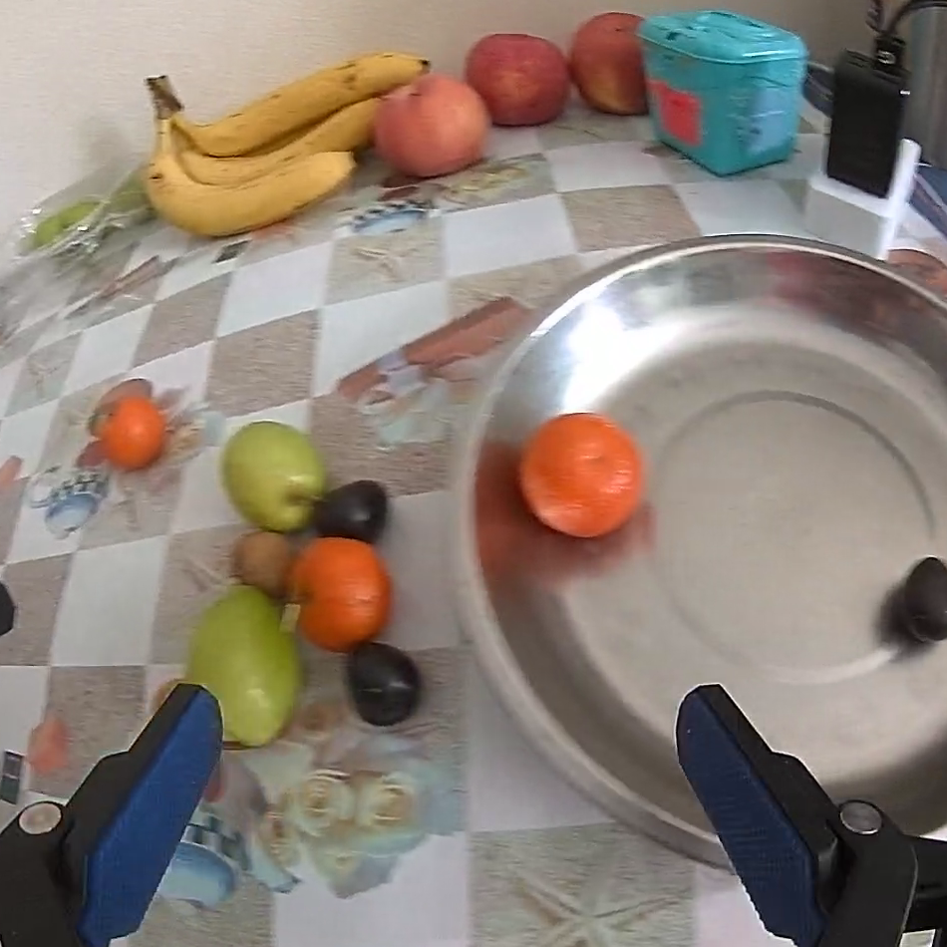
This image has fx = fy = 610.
If this photo were rotated 90 degrees counterclockwise, would the small orange located at (583, 462) be above or below the small dark fruit located at (384, 677)? above
Would the left-right distance between the small orange located at (583, 462) and the small dark fruit located at (384, 677) start shrinking if the small orange located at (583, 462) rolled toward the left of the picture? yes
